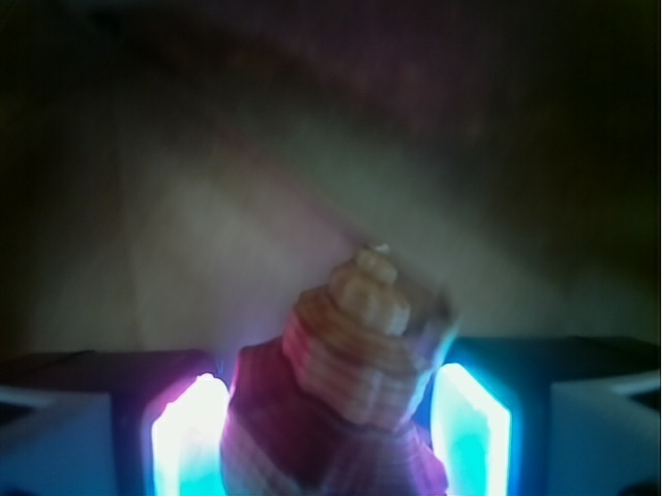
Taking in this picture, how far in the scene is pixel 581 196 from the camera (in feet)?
0.35

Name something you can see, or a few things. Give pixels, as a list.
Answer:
- shell [352,382]

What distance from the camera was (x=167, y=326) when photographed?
11.2 cm

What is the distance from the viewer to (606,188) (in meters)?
0.11

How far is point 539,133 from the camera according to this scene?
10.7 cm
